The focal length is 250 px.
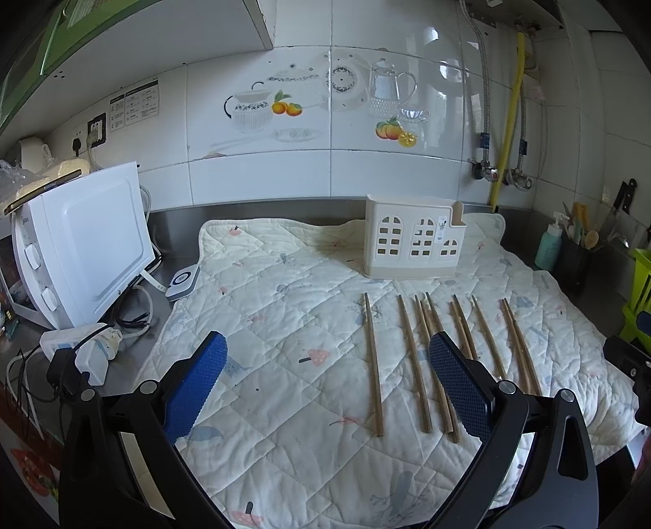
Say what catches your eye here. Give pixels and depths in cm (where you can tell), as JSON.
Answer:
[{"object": "white microwave", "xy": [81, 248]}, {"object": "cream utensil holder", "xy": [413, 243], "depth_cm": 42.1}, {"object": "quilted white cloth", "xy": [293, 326], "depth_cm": 33.5}]

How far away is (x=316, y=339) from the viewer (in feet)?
1.022

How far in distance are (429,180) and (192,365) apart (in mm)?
604

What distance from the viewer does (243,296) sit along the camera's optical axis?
39.5 centimetres

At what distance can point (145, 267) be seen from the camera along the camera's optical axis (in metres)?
0.467

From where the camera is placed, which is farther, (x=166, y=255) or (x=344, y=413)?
(x=166, y=255)

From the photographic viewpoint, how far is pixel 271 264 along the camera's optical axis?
0.493m

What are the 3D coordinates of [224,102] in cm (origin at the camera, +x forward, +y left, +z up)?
(42.7, 22.3, 34.7)

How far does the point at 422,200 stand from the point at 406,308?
0.700ft

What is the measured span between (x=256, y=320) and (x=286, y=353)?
79mm

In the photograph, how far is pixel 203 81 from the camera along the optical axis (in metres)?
0.394

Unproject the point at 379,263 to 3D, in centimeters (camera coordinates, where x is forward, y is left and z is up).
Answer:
(44.2, -9.1, -0.1)

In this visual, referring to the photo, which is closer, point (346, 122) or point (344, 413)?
point (344, 413)

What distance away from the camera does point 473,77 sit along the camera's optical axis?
0.420 m

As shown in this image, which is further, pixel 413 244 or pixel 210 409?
pixel 413 244

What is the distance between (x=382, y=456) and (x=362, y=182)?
20.21 inches

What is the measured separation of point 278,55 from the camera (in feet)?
1.279

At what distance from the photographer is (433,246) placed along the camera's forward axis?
0.423 m
